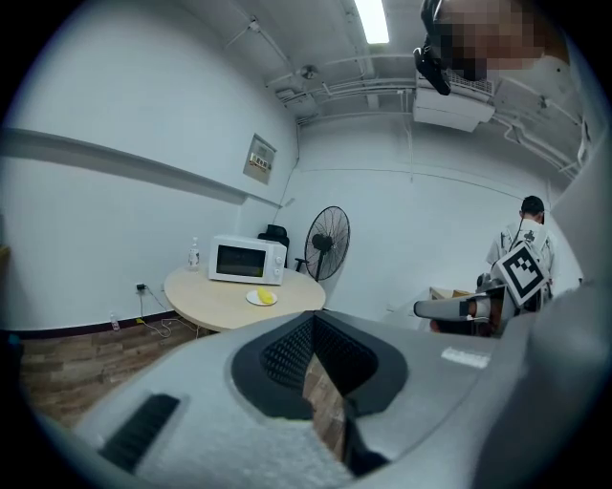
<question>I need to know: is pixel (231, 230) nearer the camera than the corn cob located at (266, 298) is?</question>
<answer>no</answer>
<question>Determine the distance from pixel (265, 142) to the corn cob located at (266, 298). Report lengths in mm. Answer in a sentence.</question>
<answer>Pixel (265, 142) and the corn cob located at (266, 298) are 1945 mm apart.</answer>
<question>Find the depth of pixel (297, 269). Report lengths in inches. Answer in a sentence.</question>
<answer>The camera is separated from pixel (297, 269) by 82.0 in.</answer>
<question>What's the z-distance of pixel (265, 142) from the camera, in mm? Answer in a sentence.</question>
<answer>Measured from the camera, pixel (265, 142) is 1669 mm away.</answer>
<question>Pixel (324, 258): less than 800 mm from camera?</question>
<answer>no</answer>
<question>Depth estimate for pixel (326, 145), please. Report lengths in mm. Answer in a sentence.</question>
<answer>The camera is separated from pixel (326, 145) by 2025 mm.</answer>
